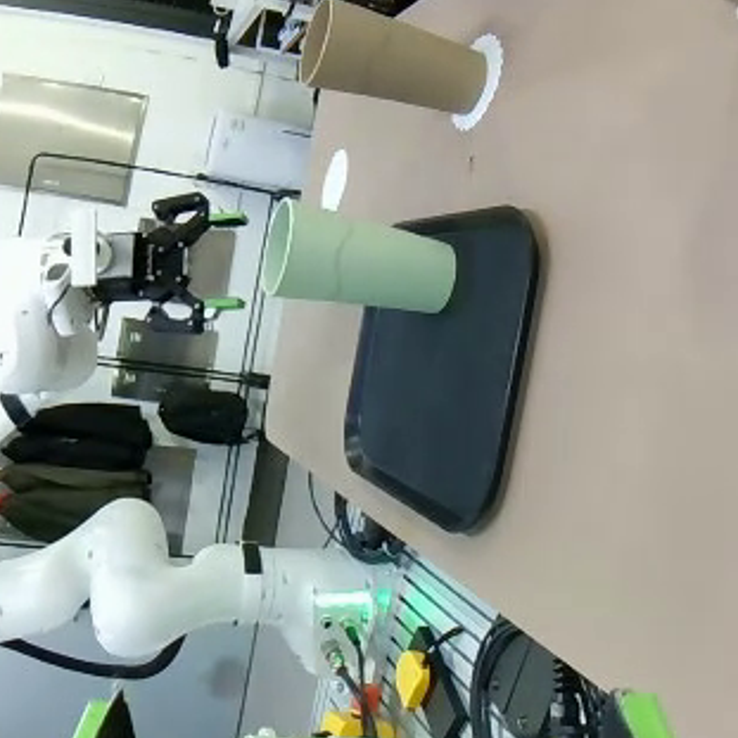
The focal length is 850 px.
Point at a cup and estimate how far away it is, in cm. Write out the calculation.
Pixel: (326, 257)
Endpoints: (267, 243), (448, 292)
Apparent size = sqrt((448 - 267)^2 + (292 - 243)^2) = 188 px
Actual size: about 16.7 cm
Depth = focal length * actual size / apparent size = 850 * 16.7 / 188 = 75.5 cm
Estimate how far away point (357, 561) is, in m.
1.19
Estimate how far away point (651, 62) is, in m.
0.49
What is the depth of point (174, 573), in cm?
109.0
